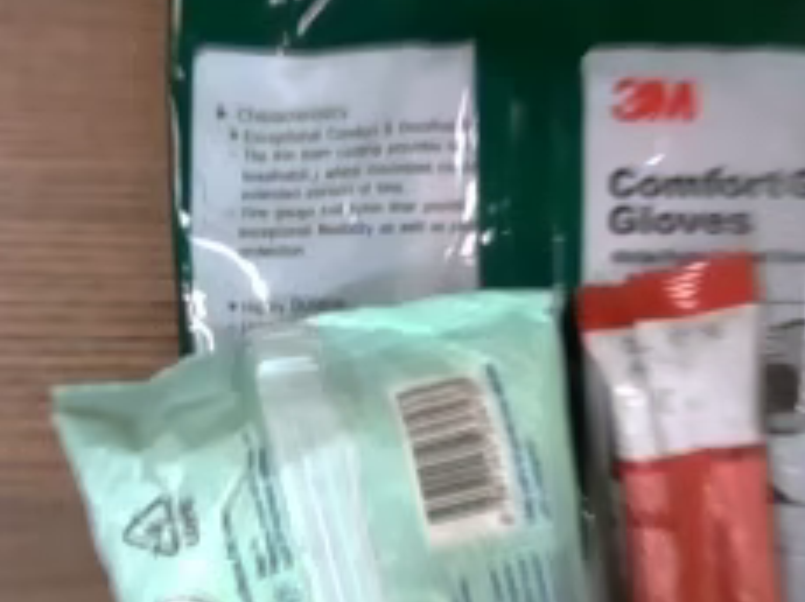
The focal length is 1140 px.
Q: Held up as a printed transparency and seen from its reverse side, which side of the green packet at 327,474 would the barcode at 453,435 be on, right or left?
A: left
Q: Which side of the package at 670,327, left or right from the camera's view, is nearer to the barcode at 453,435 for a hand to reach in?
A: left
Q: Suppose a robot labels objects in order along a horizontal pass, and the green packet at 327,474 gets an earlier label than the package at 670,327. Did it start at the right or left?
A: left
